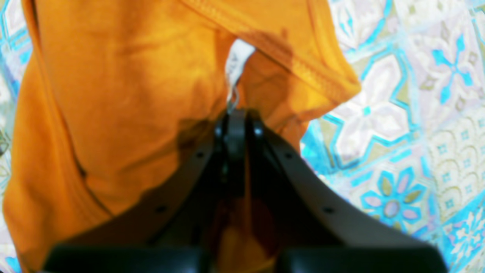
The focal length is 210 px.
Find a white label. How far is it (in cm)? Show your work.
Location: (241, 51)
Endpoints: (227, 99), (245, 41)
Apparent size = √((245 - 227)² + (99 - 41)²) = 61 px
Real size ≈ 3.5 cm
Depth = focal length × real size / apparent size = 210 × 3.5 / 61 = 12.0 cm
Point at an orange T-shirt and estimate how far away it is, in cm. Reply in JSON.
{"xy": [123, 91], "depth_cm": 11.2}
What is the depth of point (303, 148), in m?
0.160
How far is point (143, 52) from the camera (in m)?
0.113
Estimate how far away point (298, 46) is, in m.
0.125
